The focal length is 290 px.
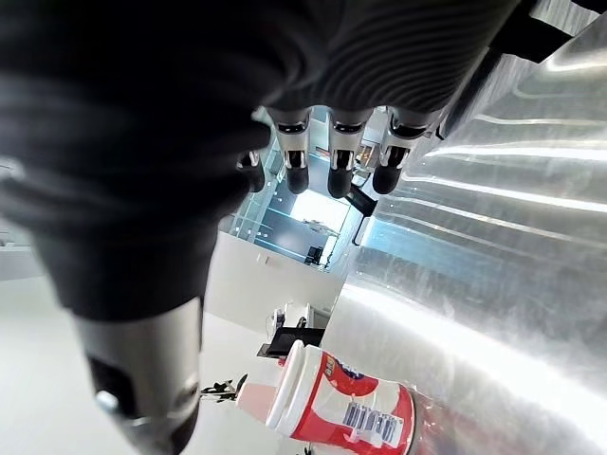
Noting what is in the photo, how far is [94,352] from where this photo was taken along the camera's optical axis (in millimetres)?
58

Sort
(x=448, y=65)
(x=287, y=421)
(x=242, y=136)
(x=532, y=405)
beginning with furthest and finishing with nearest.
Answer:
(x=287, y=421)
(x=532, y=405)
(x=448, y=65)
(x=242, y=136)

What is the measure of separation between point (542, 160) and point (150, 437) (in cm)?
27.0

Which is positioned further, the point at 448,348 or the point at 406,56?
the point at 448,348

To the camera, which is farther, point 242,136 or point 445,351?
point 445,351

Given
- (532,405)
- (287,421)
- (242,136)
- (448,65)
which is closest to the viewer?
(242,136)

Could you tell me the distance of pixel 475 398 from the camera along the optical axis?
0.191 metres

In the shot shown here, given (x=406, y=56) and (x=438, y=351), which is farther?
(x=438, y=351)

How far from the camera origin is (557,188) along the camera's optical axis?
0.599 feet

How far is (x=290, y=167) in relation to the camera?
0.174m

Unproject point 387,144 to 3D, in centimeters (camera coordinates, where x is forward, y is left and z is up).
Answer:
(15.2, -4.8, 4.9)

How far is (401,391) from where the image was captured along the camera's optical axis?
237 mm

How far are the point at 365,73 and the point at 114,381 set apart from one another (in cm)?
9.6

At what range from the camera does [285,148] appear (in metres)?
0.160

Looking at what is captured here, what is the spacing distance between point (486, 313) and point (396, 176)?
12.7 centimetres

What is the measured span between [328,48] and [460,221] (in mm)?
269

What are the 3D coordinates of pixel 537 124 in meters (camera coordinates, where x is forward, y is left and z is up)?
(0.223, -0.187, 0.088)

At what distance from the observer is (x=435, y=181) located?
38.2cm

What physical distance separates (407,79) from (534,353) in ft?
0.555

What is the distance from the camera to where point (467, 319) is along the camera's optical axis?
0.226 metres

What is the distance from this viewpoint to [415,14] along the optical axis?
6.3cm

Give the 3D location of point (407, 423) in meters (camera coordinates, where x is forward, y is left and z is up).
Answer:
(0.218, -0.084, -0.141)

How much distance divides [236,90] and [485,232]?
0.255 metres
